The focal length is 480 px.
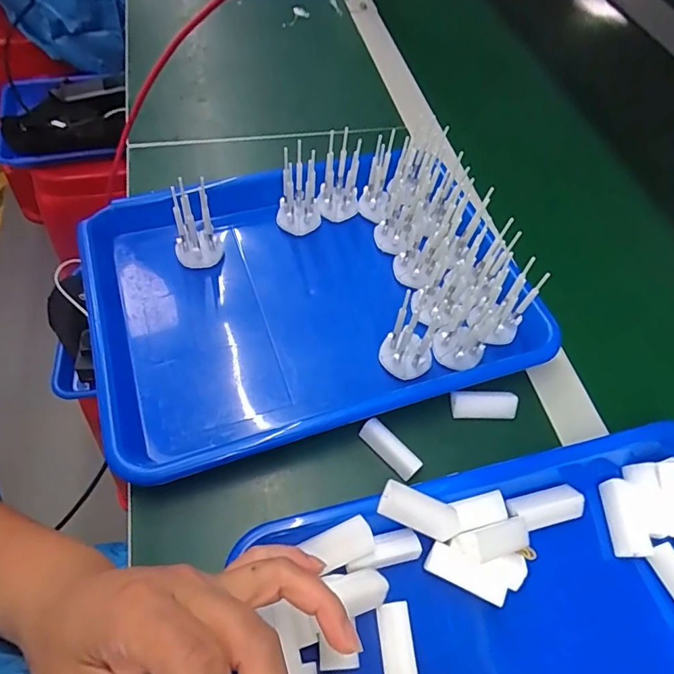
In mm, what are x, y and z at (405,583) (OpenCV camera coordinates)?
(41, 149, 291)

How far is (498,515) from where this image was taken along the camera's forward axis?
0.989ft

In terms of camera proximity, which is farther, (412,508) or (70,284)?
(70,284)

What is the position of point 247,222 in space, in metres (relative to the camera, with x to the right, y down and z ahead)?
(-0.083, -0.106, 0.444)

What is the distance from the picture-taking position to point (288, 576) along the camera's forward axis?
0.682ft

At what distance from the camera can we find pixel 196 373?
35.2cm

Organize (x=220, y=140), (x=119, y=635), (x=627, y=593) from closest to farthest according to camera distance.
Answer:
(x=119, y=635)
(x=627, y=593)
(x=220, y=140)

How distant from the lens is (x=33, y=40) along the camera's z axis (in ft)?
3.05

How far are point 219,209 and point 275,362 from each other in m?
0.16

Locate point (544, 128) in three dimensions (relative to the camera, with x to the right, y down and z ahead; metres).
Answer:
(0.305, -0.306, 0.717)

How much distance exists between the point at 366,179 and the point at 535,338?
0.658 feet

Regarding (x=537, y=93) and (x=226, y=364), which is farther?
(x=537, y=93)

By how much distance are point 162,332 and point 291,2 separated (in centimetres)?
54.9

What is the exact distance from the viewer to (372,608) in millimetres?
272

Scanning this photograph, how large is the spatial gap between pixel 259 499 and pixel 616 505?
0.757 ft

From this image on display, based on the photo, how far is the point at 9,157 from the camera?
76.7 centimetres

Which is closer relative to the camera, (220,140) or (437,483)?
(437,483)

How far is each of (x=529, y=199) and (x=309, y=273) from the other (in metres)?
0.53

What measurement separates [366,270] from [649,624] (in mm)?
314

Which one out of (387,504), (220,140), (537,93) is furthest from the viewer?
(537,93)

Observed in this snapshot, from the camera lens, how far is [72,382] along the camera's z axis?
0.67 meters

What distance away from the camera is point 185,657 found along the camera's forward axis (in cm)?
16.0

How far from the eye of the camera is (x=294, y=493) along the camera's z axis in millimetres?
316
